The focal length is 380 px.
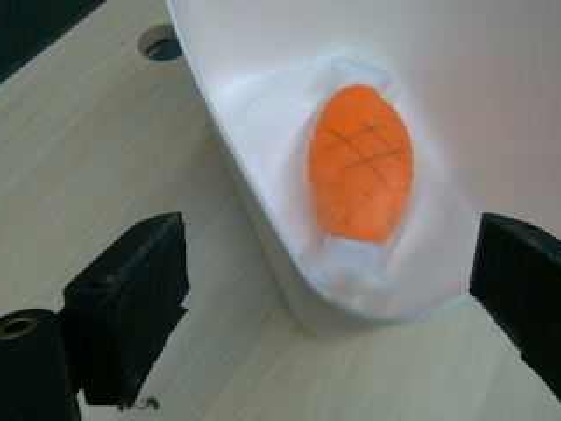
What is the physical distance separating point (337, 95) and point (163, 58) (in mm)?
176

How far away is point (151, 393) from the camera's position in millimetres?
249

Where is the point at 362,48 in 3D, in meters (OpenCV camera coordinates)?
(0.076, -0.151, 0.351)

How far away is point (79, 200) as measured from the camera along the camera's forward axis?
30.1 centimetres

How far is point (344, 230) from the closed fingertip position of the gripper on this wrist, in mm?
133

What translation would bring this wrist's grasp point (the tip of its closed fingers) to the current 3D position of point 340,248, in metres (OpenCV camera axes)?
(0.025, 0.017, 0.130)

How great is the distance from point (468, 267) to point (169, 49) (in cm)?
33.2

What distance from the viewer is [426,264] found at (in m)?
0.28

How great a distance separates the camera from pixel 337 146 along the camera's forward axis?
0.26 m

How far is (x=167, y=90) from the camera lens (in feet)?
1.12

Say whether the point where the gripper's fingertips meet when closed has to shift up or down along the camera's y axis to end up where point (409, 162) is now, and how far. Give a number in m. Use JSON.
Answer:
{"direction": "up", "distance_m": 0.041}

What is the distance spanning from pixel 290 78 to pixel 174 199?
150mm

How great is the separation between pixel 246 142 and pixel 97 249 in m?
0.14

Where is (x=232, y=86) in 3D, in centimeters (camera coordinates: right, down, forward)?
(-4.2, -10.9, 33.7)

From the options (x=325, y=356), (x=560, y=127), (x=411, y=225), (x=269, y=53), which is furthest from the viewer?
(x=269, y=53)

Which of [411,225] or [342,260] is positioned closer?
[342,260]

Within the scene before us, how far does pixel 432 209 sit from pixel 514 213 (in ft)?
0.20

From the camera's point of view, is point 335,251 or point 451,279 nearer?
point 335,251

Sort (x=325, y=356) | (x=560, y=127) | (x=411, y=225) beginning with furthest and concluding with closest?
(x=411, y=225), (x=325, y=356), (x=560, y=127)

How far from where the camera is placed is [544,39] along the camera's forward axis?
0.681 feet

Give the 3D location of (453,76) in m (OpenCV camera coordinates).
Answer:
(0.134, -0.104, 0.288)

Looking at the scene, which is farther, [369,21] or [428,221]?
[369,21]

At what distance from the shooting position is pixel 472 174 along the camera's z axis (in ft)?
0.94

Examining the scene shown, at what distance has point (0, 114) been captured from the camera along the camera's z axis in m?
0.33

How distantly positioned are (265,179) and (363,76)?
0.12 metres

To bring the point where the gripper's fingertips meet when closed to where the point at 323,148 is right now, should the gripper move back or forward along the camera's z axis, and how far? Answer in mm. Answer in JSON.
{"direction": "forward", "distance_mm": 150}

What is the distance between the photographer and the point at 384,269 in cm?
27.9
